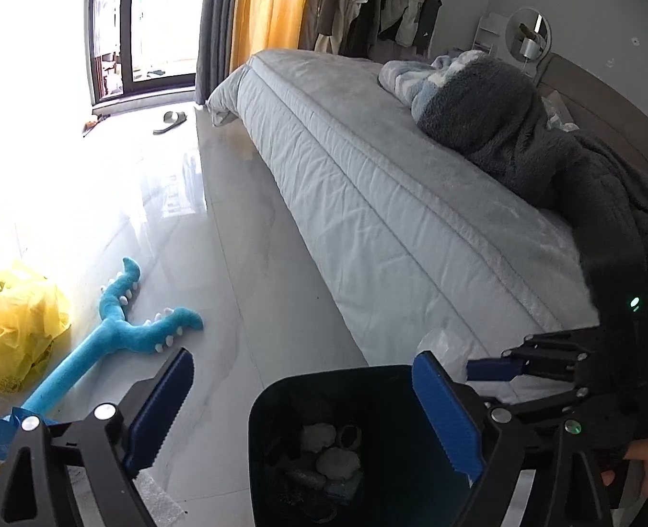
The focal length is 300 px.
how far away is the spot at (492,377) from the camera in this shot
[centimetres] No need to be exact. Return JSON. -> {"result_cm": 18}
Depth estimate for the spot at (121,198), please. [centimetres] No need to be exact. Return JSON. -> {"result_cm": 82}
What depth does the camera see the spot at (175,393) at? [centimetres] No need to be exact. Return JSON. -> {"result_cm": 9}
